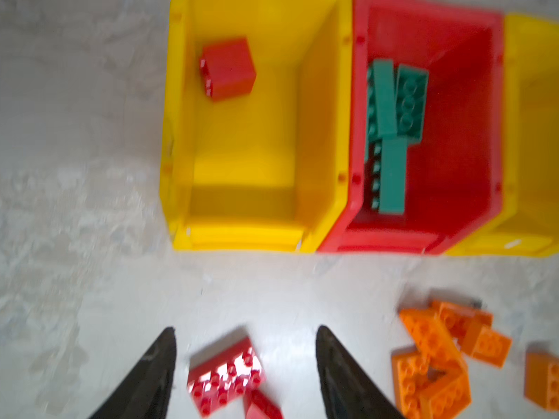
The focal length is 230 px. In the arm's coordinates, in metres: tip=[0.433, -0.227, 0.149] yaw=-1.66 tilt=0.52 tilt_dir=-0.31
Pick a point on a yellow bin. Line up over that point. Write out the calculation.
Yellow bin: pixel (254, 157)
Where the gripper would land: (224, 265)
Error right in the image ≈ 0.029 m
Error up in the image ≈ 0.096 m
Image right, in the arm's axes = (cos(yaw), sin(yaw)) = (cos(-1.66), sin(-1.66)) = (-0.089, -0.996)
Image up, in the arm's axes = (-sin(yaw), cos(yaw)) = (0.996, -0.089)
Move = error right · image right + error up · image up = 0.029 · (-0.089, -0.996) + 0.096 · (0.996, -0.089) = (0.093, -0.037) m
Target = tip + move = (0.433, -0.227) + (0.093, -0.037) = (0.526, -0.264) m
Distance to move = √(0.093² + (-0.037)²) = 0.100 m
Lined up already (within 0.02 m)? 0.100 ≥ 0.02, so no
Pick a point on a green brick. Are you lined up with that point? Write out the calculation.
Green brick: pixel (413, 77)
Where the gripper would land: (224, 265)
Error right in the image ≈ 0.179 m
Error up in the image ≈ 0.168 m
Image right, in the arm's axes = (cos(yaw), sin(yaw)) = (cos(-1.66), sin(-1.66)) = (-0.089, -0.996)
Image up, in the arm's axes = (-sin(yaw), cos(yaw)) = (0.996, -0.089)
Move = error right · image right + error up · image up = 0.179 · (-0.089, -0.996) + 0.168 · (0.996, -0.089) = (0.151, -0.193) m
Target = tip + move = (0.433, -0.227) + (0.151, -0.193) = (0.584, -0.420) m
Distance to move = √(0.151² + (-0.193)²) = 0.245 m
Lined up (within 0.02 m)? 0.245 ≥ 0.02, so no
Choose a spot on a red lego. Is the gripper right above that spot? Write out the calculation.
Red lego: pixel (231, 374)
Where the gripper would land: (224, 265)
Error right in the image ≈ 0.006 m
Error up in the image ≈ -0.085 m
Image right, in the arm's axes = (cos(yaw), sin(yaw)) = (cos(-1.66), sin(-1.66)) = (-0.089, -0.996)
Image up, in the arm's axes = (-sin(yaw), cos(yaw)) = (0.996, -0.089)
Move = error right · image right + error up · image up = 0.006 · (-0.089, -0.996) + (-0.085) · (0.996, -0.089) = (-0.085, 0.002) m
Target = tip + move = (0.433, -0.227) + (-0.085, 0.002) = (0.348, -0.225) m
Distance to move = √((-0.085)² + 0.002²) = 0.085 m
Lined up (within 0.02 m)? 0.085 ≥ 0.02, so no
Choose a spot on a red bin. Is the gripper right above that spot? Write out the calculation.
Red bin: pixel (448, 39)
Where the gripper would land: (224, 265)
Error right in the image ≈ 0.178 m
Error up in the image ≈ 0.178 m
Image right, in the arm's axes = (cos(yaw), sin(yaw)) = (cos(-1.66), sin(-1.66)) = (-0.089, -0.996)
Image up, in the arm's axes = (-sin(yaw), cos(yaw)) = (0.996, -0.089)
Move = error right · image right + error up · image up = 0.178 · (-0.089, -0.996) + 0.178 · (0.996, -0.089) = (0.161, -0.193) m
Target = tip + move = (0.433, -0.227) + (0.161, -0.193) = (0.594, -0.420) m
Distance to move = √(0.161² + (-0.193)²) = 0.251 m
Lined up (within 0.02 m)? 0.251 ≥ 0.02, so no
